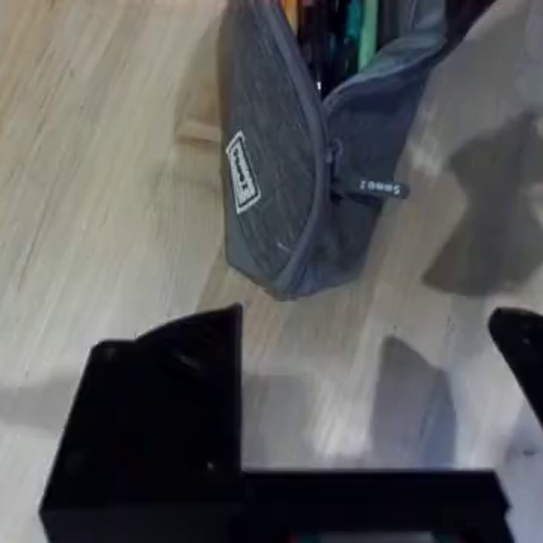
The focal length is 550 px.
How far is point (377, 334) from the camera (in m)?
0.309
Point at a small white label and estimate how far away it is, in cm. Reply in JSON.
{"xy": [246, 195], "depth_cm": 28.1}
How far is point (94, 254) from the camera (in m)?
0.299
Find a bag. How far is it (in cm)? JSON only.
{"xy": [311, 145], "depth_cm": 24.1}
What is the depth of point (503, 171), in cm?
34.0
